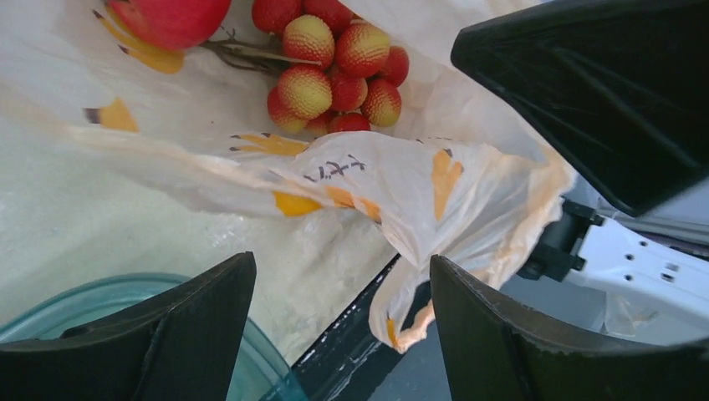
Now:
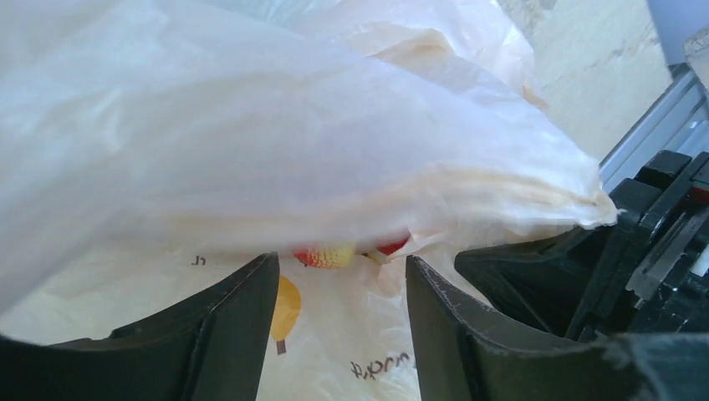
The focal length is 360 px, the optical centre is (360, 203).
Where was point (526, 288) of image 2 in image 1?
moved
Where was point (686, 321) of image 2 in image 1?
moved
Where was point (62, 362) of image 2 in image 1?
on the gripper
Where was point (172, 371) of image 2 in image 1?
on the gripper
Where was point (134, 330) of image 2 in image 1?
on the gripper
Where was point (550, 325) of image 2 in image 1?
moved
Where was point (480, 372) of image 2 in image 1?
on the gripper
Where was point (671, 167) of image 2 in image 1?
moved
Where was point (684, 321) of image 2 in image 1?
moved
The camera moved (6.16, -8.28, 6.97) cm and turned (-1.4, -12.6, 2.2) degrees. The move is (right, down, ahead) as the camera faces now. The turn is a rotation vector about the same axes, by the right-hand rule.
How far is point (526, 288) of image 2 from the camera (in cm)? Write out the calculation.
Match in image 1: it moved, so can't triangulate
Depth by eye ≈ 18.1 cm
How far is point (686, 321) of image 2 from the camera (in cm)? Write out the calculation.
Match in image 1: it moved, so can't triangulate
Depth by eye ≈ 10.3 cm
